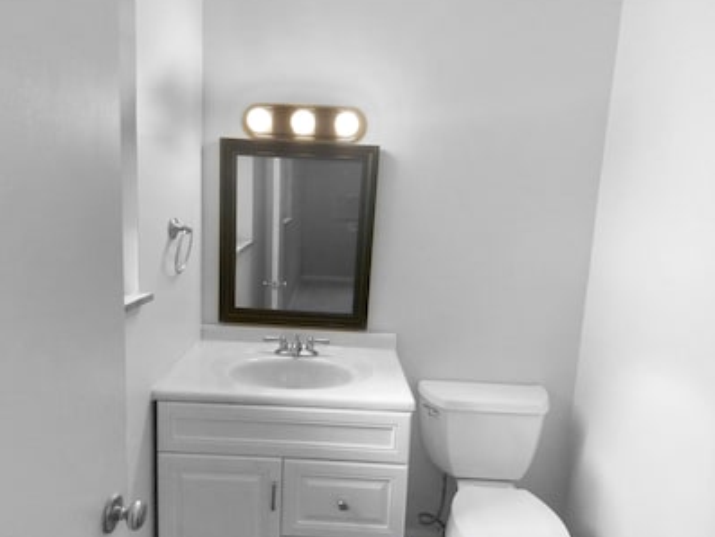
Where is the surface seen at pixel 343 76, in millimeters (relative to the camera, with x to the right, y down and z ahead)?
(-57, -681, 2329)

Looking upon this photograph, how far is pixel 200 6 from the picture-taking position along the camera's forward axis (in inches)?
89.0

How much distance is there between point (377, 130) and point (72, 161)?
1.67 meters

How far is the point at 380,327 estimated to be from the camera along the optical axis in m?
2.43

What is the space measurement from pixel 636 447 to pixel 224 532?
4.30 feet

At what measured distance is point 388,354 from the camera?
2.36 meters

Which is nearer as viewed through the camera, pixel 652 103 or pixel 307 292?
pixel 652 103

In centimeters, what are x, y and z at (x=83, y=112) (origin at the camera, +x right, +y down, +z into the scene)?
(-35, -20, 81)

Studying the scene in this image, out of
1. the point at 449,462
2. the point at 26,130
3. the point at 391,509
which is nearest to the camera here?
the point at 26,130

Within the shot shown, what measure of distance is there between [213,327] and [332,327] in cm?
46

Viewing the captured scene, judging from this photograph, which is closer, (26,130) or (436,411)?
(26,130)

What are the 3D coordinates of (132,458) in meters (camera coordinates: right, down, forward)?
(-0.61, 0.51, 1.61)

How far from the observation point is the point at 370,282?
2.41m

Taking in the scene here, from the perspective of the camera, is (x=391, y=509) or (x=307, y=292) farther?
(x=307, y=292)

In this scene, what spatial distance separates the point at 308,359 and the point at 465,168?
3.00 feet

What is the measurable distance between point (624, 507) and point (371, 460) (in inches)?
33.9

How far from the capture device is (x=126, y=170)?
1.61 m

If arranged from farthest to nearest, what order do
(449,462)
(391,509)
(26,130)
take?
(449,462) > (391,509) > (26,130)

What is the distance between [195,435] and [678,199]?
1549mm

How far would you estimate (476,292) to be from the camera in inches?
95.7

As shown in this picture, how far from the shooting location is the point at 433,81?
2.35 m

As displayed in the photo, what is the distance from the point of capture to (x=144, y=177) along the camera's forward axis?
1.68 meters

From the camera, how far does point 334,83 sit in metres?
2.33
